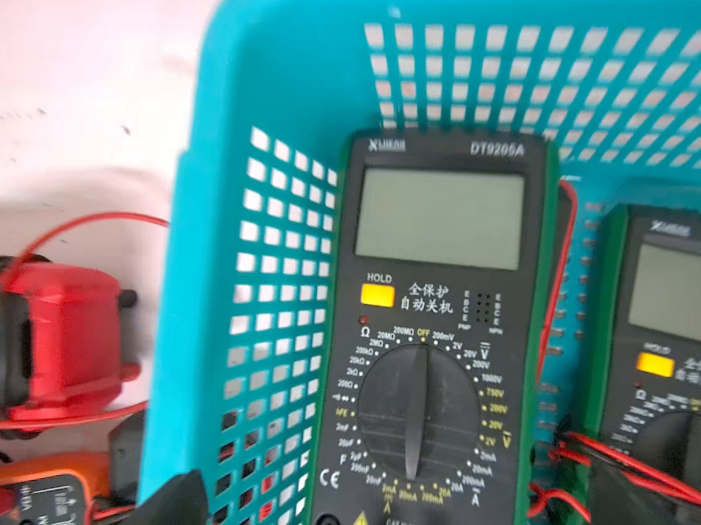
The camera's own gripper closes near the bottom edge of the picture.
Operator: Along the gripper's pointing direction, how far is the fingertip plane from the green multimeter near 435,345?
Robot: 5.9 centimeters
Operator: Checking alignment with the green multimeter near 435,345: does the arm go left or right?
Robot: right
